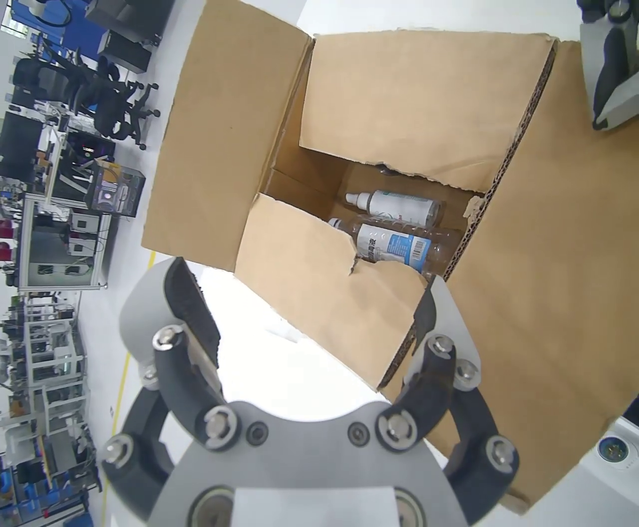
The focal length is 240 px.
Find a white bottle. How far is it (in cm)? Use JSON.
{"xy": [411, 209], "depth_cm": 31.4}
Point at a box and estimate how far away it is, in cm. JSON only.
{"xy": [486, 118], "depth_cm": 17.5}
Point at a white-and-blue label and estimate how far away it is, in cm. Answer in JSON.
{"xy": [378, 244], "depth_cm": 31.0}
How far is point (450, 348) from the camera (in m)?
0.080
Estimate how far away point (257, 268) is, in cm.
29.6
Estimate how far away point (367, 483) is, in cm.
5.2
